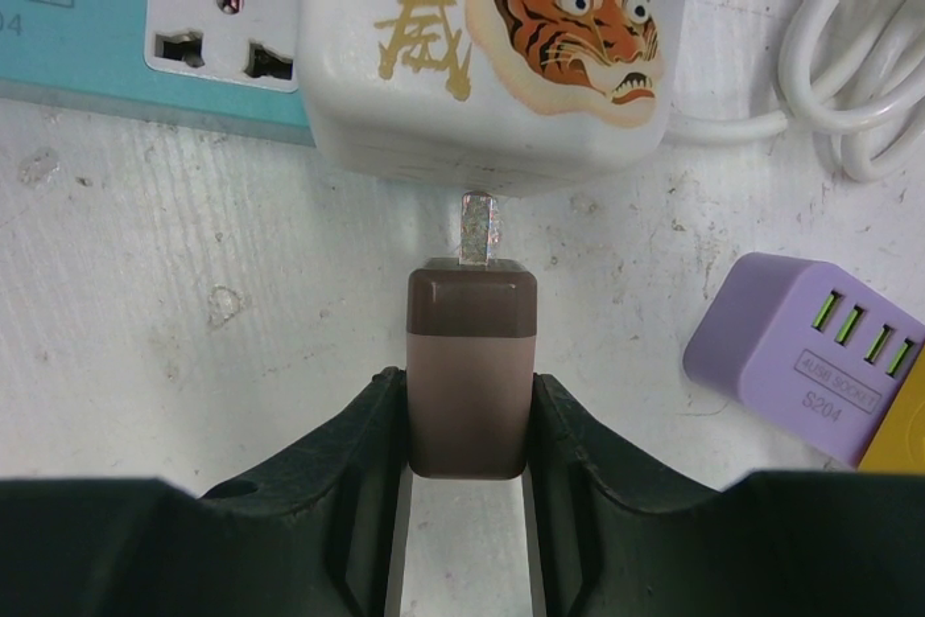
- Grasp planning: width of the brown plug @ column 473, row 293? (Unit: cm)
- 2.6 centimeters
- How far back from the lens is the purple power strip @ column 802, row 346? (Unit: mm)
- 165 millimeters
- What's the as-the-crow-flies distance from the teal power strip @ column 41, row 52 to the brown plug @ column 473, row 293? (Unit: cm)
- 10.8 centimeters
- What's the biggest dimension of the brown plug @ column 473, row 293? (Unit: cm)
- 6.1 centimeters
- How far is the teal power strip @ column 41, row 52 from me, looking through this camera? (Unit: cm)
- 12.3 centimeters
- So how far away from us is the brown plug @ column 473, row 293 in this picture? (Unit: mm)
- 113 millimeters
